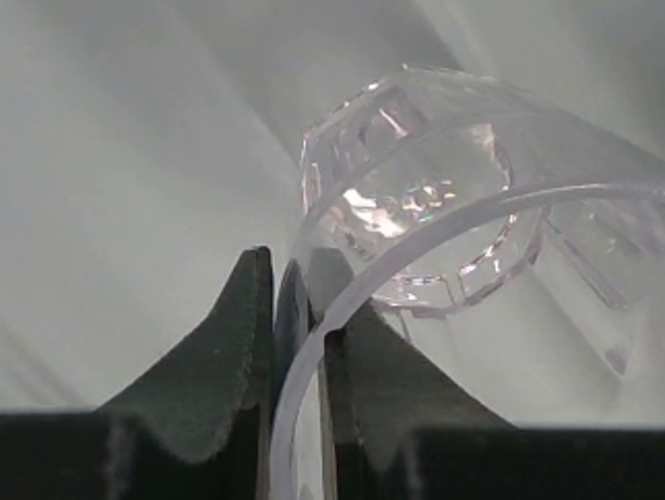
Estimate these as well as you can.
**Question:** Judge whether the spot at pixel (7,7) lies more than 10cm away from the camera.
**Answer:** Yep.

